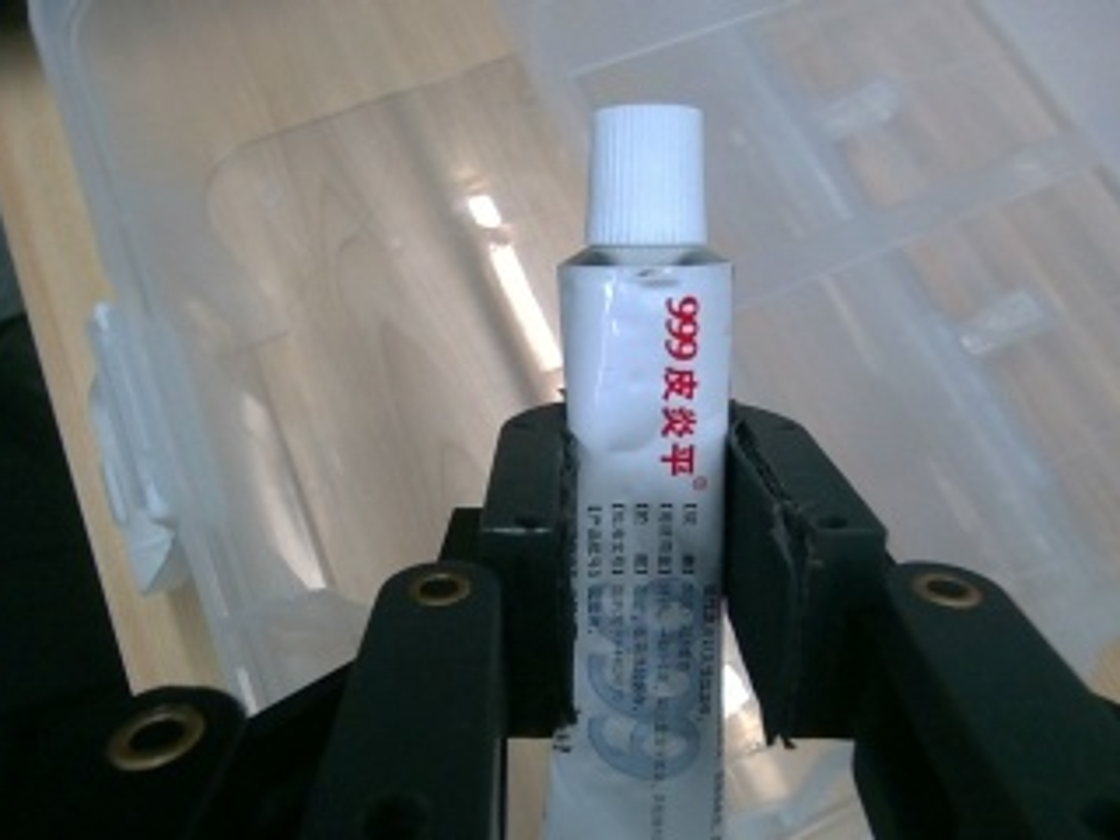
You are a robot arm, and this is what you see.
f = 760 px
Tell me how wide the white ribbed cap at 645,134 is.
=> 1.4 cm
